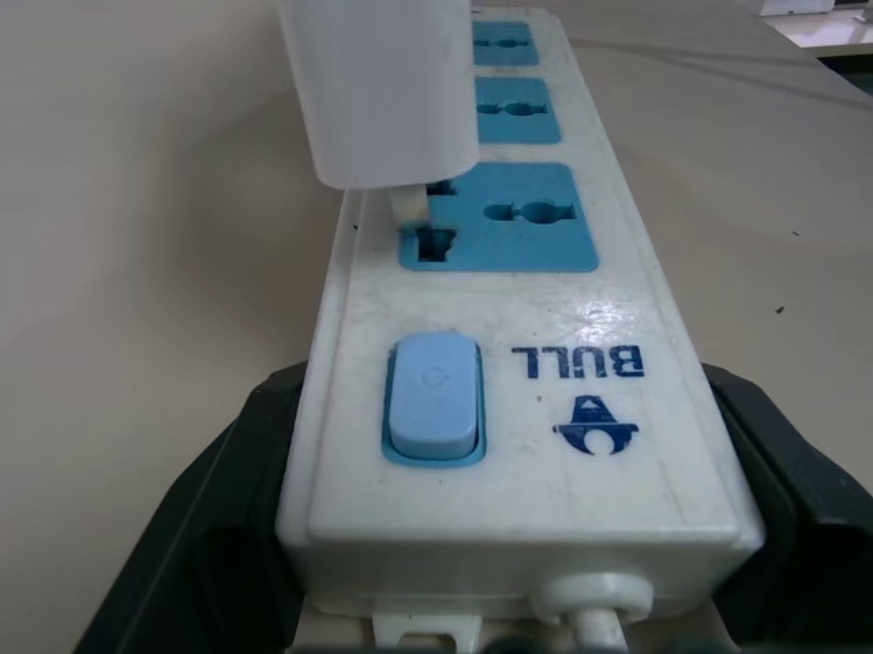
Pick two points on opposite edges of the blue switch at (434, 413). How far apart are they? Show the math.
Actual size ≈ 1.8 cm
Opposite edges: (434, 331), (434, 466)
Size in pixels = 466 - 331 = 135 px
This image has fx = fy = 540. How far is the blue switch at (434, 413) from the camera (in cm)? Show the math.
Depth = focal length × actual size / size in pixels = 540 × 1.8 / 135 = 7.2 cm
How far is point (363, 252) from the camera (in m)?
0.089
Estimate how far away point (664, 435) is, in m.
0.067
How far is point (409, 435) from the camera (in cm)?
6.4
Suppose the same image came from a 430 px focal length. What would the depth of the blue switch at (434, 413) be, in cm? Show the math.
Depth = focal length × actual size / size in pixels = 430 × 1.8 / 135 = 5.7 cm
